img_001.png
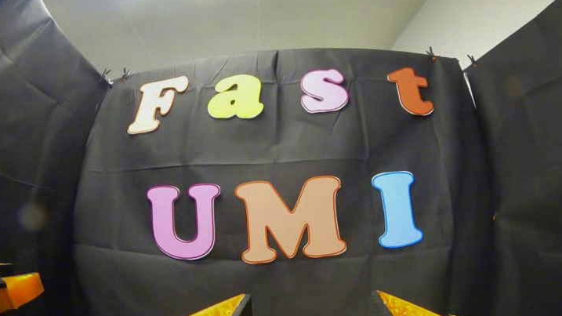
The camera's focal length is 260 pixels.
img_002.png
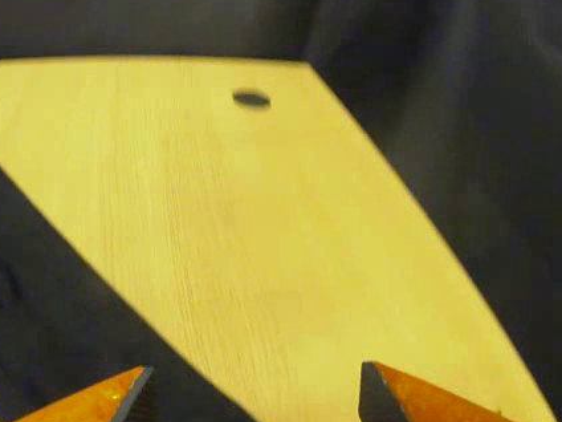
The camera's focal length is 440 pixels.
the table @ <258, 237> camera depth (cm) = 35.4
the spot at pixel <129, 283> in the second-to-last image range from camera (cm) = 72.1
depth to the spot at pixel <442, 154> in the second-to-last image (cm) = 87.4
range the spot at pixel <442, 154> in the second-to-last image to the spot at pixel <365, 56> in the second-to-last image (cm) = 62.7
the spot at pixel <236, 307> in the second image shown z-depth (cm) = 29.2
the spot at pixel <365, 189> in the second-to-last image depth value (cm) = 83.0
